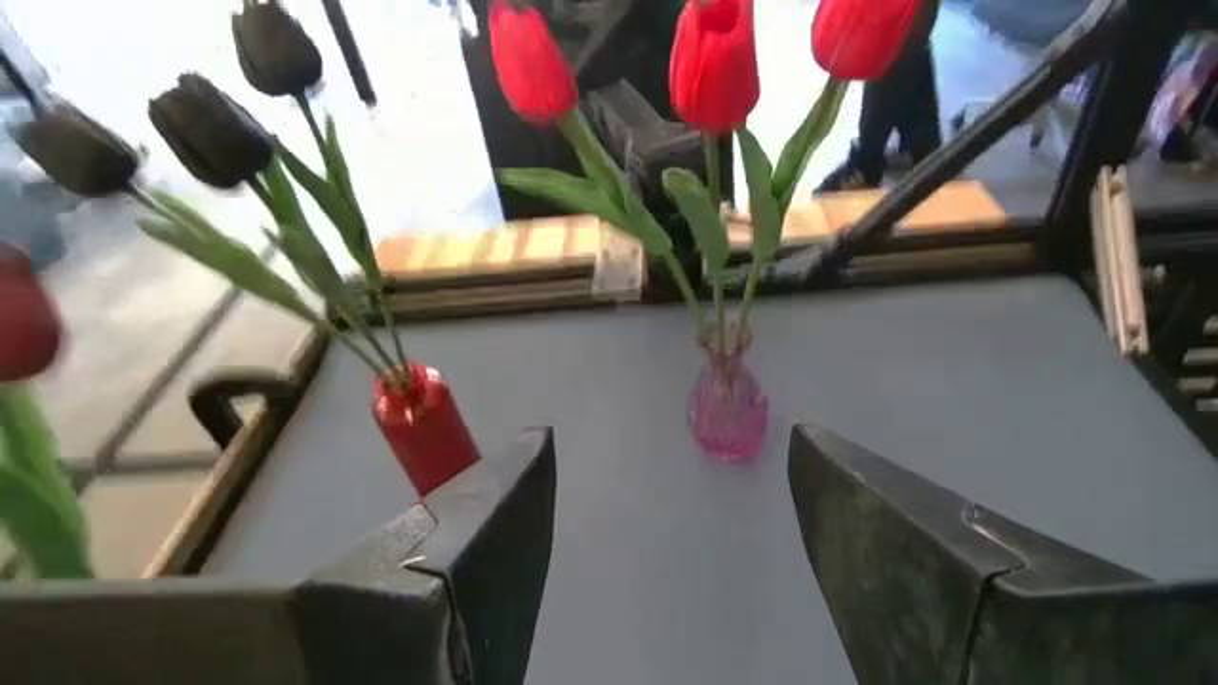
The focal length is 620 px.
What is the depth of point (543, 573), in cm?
9.6
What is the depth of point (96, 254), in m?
2.805
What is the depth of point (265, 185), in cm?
26.3
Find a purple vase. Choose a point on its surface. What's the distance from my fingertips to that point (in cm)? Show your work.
Where the fingertips would meet: pixel (672, 456), depth: about 11.0 cm
Purple vase: pixel (729, 402), depth: about 42.8 cm
Forward = object depth - fingertip depth = 42.8 - 11.0 = 31.8 cm
Right of the fingertips: about 6.9 cm
Down from the fingertips: about 1.8 cm
Total distance = sqrt(forward^2 + right^2 + down^2) = sqrt(31.8^2 + 6.9^2 + 1.8^2) = 32.6 cm
